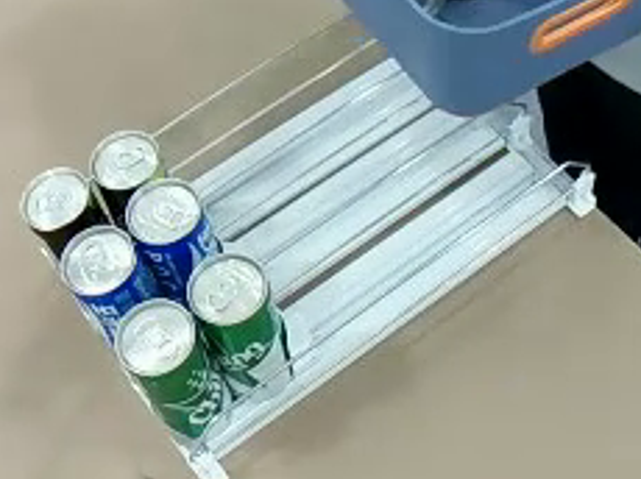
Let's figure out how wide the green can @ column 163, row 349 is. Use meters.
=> 0.05
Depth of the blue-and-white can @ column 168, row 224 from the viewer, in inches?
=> 25
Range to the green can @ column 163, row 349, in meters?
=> 0.60
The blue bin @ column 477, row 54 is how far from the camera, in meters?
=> 0.59
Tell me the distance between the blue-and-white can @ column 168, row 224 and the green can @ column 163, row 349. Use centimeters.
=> 9
